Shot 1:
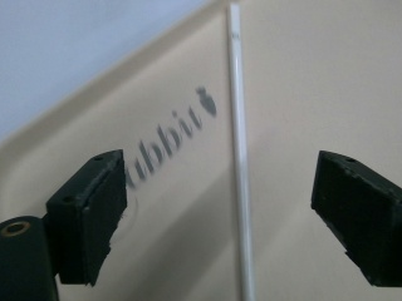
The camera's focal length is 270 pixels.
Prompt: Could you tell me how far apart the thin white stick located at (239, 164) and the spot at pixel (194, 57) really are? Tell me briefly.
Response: 7.8 cm or so.

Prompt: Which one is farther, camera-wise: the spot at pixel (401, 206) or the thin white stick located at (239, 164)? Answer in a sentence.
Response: It would be the thin white stick located at (239, 164).

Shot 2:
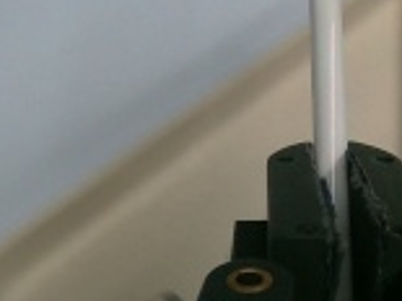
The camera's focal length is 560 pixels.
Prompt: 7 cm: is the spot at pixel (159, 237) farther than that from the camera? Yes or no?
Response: Yes

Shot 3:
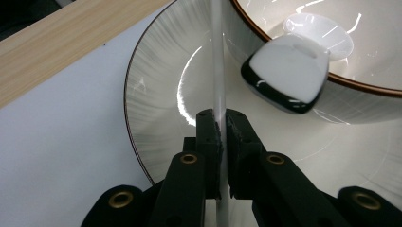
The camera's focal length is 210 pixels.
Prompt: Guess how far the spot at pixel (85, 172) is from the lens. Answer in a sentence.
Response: It's roughly 12.7 cm from the lens.

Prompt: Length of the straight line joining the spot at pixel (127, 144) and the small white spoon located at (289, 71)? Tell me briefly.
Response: Straight line: 11.5 cm.

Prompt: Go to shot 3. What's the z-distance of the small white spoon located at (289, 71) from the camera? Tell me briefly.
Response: 4.5 cm or so.

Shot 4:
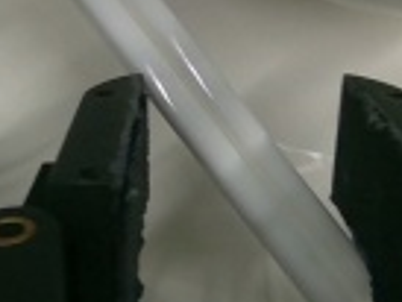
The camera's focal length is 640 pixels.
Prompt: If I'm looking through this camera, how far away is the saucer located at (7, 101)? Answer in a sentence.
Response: That's 13.2 cm.

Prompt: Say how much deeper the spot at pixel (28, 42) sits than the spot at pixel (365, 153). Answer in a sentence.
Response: Depth difference is 4.8 cm.

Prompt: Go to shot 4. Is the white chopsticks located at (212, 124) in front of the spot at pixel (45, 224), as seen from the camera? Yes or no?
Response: No

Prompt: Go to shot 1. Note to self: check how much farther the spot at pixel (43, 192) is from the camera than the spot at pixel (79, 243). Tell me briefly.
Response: 6.6 cm, approximately.

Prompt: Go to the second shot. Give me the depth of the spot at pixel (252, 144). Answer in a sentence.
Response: That's 18.2 cm.

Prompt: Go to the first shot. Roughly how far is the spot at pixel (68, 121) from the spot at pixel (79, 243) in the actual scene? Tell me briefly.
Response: About 9.7 cm.

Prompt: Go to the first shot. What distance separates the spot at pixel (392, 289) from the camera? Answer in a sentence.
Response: It's 13.1 cm away.

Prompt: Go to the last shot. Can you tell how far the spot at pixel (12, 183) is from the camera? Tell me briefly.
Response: Around 12.1 cm.

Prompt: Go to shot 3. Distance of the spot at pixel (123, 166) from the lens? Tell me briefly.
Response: Depth: 12.8 cm.

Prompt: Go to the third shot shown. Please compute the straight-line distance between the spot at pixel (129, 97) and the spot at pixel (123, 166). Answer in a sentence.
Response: It's about 4.6 cm.

